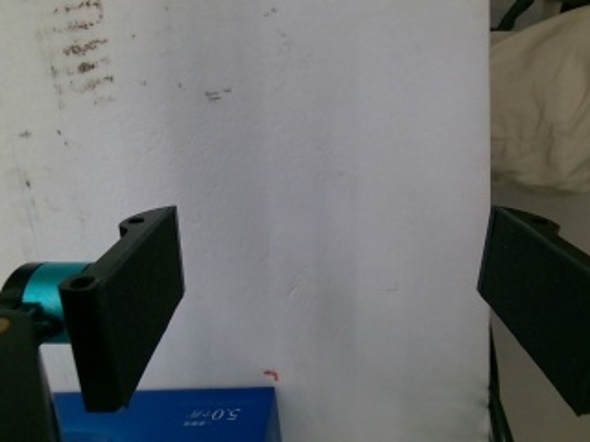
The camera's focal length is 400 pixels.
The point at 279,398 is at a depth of 27.8 centimetres.
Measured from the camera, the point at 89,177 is 25.9 centimetres away.
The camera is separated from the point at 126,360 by 7.6 centimetres.
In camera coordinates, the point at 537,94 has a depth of 33.4 centimetres.
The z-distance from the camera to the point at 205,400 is 26.8 centimetres.
